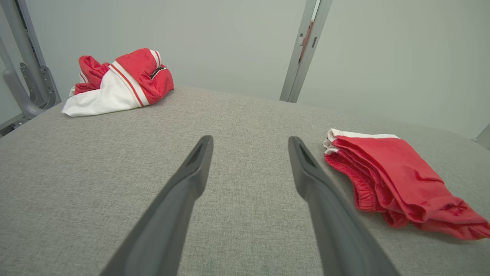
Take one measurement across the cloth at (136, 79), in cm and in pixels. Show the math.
Real size ≈ 17.6 cm
Edge pixels: (74, 87), (171, 75)
Size in pixels = √((171 − 74)² + (87 − 75)²) = 98 px
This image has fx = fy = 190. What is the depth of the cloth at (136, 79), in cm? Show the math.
Distance from the camera = focal length × real size ÷ size in pixels = 190 × 17.6 ÷ 98 = 34.1 cm
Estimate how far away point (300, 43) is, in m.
0.663
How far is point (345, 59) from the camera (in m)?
0.686
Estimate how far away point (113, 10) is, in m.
0.612
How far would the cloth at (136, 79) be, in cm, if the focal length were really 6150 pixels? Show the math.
Distance from the camera = focal length × real size ÷ size in pixels = 6150 × 17.6 ÷ 98 = 1104.5 cm
